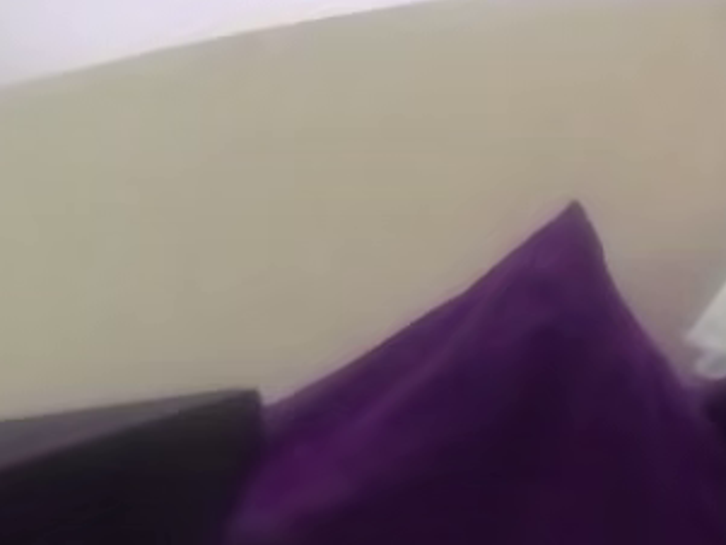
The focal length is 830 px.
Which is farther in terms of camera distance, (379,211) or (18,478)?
(379,211)

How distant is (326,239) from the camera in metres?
0.41

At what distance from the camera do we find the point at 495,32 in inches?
17.09

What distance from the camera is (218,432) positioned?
101 mm

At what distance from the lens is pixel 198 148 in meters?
0.47

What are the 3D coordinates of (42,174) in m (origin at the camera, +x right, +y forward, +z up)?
(-0.212, 0.512, 0.059)

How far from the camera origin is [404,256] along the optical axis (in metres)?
0.39

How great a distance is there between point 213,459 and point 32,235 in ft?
1.43

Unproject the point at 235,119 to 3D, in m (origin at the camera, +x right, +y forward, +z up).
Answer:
(-0.075, 0.470, 0.086)

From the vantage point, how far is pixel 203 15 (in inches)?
22.70

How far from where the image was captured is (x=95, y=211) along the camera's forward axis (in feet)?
1.57

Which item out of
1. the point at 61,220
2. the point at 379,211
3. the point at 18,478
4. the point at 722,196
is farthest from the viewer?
the point at 61,220

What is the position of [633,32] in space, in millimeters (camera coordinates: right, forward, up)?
(139, 404, 126)

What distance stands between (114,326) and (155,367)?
4.1cm

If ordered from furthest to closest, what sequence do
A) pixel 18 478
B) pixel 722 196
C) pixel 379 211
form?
1. pixel 379 211
2. pixel 722 196
3. pixel 18 478

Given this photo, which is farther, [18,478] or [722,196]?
[722,196]

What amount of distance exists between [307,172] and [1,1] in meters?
0.41

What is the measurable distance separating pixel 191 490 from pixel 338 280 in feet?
0.99

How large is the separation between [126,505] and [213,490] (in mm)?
19

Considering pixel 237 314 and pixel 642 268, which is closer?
pixel 642 268

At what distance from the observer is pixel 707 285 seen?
0.33 meters

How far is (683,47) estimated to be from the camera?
0.39 m

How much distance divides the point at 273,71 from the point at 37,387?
0.23 meters
